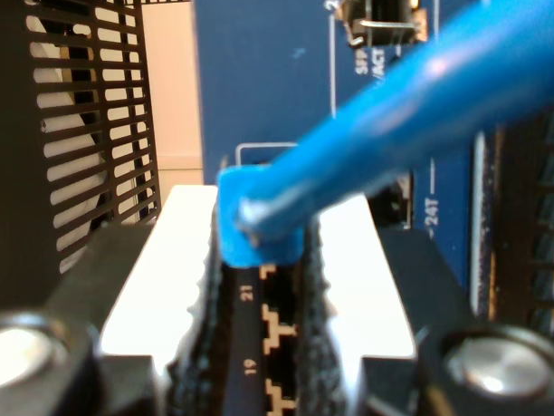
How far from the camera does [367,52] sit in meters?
0.085

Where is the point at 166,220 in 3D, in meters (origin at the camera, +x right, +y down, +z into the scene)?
(-0.019, 0.002, 0.094)

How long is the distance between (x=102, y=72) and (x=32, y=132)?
10.4 centimetres

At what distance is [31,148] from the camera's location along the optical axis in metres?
0.315

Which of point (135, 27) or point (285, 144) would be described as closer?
point (285, 144)

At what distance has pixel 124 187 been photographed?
0.442 m

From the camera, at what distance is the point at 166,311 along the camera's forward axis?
0.234 feet

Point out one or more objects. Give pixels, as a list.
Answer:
- cable (409, 136)

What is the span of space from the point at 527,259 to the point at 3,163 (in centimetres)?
27.9

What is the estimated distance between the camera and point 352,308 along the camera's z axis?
0.071m

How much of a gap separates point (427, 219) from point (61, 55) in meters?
0.316

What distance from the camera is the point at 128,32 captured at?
45.7 centimetres

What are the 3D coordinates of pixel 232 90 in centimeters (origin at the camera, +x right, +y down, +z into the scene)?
(-0.7, -1.9, 9.0)

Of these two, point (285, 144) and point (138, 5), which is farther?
point (138, 5)

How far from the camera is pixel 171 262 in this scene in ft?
0.268

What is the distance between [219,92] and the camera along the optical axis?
90 mm

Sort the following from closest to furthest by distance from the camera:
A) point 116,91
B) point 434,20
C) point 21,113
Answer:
point 434,20, point 21,113, point 116,91

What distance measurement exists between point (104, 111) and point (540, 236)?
14.45 inches
